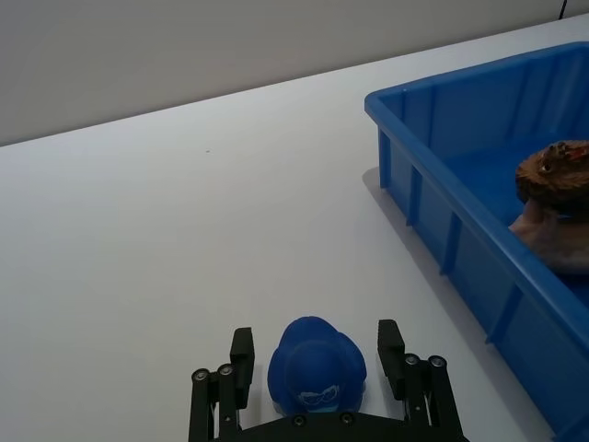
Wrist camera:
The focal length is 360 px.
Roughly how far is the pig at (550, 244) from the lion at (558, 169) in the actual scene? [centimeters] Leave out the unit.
4.3
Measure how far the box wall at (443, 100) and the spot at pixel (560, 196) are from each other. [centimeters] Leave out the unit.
12.3
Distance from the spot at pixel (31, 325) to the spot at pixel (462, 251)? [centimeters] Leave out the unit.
25.2
